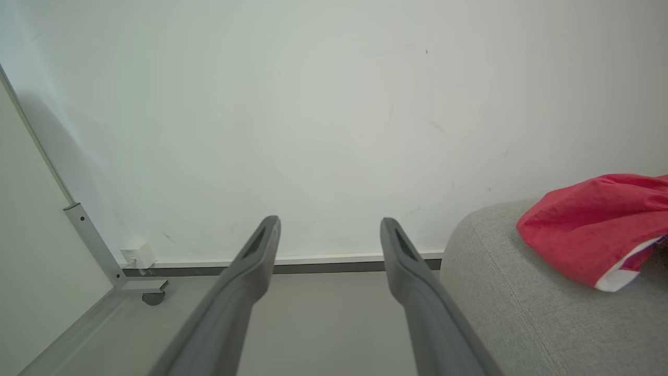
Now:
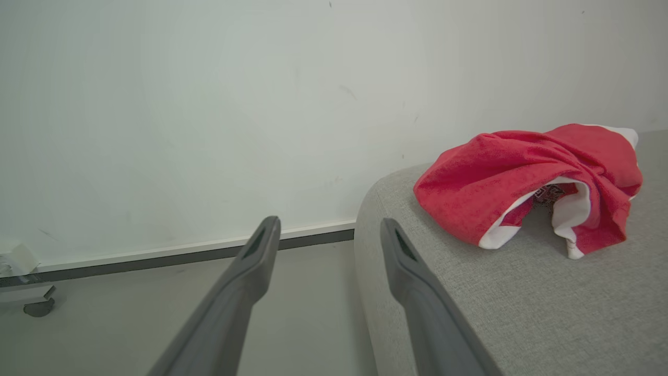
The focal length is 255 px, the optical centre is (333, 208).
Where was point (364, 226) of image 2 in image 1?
[457, 258]
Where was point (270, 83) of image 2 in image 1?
[366, 121]
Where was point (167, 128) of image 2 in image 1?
[275, 158]
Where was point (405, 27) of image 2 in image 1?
[500, 68]
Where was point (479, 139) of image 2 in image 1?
[594, 183]
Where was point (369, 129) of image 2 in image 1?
[456, 163]
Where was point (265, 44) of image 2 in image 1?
[366, 88]
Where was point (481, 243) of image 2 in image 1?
[598, 285]
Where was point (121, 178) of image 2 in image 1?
[233, 196]
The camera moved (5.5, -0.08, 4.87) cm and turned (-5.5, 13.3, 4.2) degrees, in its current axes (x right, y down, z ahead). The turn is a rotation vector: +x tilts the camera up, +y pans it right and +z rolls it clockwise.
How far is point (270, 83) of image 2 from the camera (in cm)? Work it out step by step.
In image 1: (366, 121)
Lens distortion: small
Without the rotation = (366, 121) rotated by (5.5, -13.3, -4.2) degrees = (299, 93)
Disparity in x = 299 - 270 = 29 px
Pixels from centre = 299 - 333 = -34 px
Depth = (focal length × move right - pixels from centre × move ahead) / disparity = (255 × 5.5 - (-34) × 4.87) / 29 = (1402.5 - (-165.58)) / 29 = 1568.08 / 29 = 54.1 cm
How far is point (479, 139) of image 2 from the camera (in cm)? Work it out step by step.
In image 1: (594, 183)
Lens distortion: too large to triangulate
Estimated depth ≈ 23.3 cm
